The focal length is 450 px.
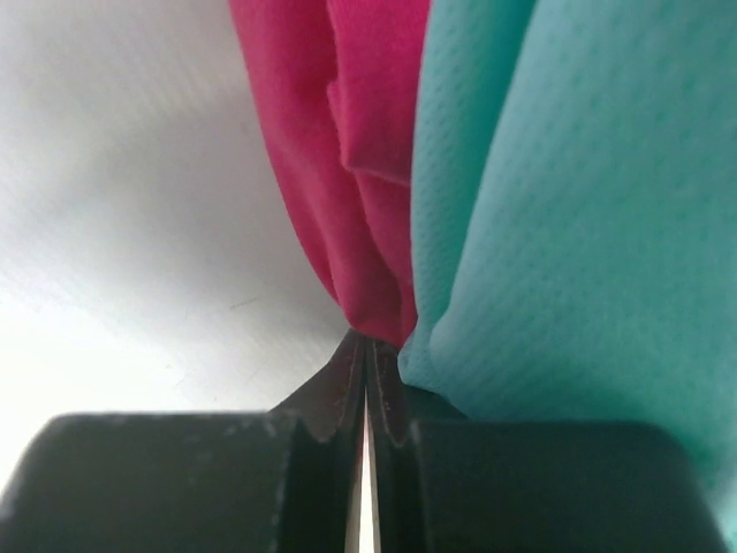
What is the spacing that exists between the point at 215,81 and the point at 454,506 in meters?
0.103

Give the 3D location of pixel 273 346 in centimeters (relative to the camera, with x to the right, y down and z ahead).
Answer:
(-3.2, 2.1, 14.8)

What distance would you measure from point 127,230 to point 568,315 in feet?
0.369

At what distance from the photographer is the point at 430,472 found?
0.031 m

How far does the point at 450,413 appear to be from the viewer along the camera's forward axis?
79mm

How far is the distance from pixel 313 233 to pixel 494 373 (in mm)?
58

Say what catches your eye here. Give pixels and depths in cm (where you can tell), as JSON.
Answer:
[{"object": "teal t-shirt", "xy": [576, 207]}, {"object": "pink t-shirt", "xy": [357, 138], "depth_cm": 7.8}]

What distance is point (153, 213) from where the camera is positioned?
12.0 centimetres

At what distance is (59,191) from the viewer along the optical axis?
4.54 inches

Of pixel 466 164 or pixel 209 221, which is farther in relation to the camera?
pixel 209 221

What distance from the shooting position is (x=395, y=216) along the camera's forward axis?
92 mm

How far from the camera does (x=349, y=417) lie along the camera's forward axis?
78 millimetres

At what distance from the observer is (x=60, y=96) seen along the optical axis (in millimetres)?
102

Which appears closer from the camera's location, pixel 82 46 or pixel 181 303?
pixel 82 46

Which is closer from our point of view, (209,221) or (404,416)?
(404,416)

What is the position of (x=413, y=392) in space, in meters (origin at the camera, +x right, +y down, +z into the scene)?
(0.009, 0.022, 0.090)

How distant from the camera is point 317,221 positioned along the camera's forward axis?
107 mm

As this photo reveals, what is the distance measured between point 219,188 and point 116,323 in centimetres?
6.0
